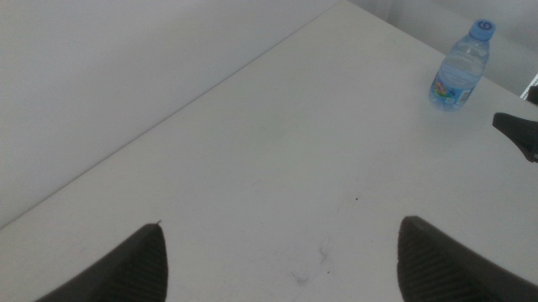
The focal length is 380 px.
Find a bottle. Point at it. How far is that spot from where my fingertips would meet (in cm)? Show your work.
Where the fingertips would meet: pixel (281, 250), depth ≈ 11.9 cm
Bottle: pixel (461, 68), depth ≈ 56.8 cm
Forward = object depth - fingertip depth = 56.8 - 11.9 = 44.9 cm
Right of the fingertips ≈ 28.3 cm
Down from the fingertips ≈ -15.4 cm
Distance = sqrt(forward^2 + right^2 + down^2) = sqrt(44.9^2 + 28.3^2 + (-15.4)^2) = 55.3 cm
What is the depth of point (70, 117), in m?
0.551
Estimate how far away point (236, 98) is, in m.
0.724
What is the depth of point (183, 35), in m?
0.607
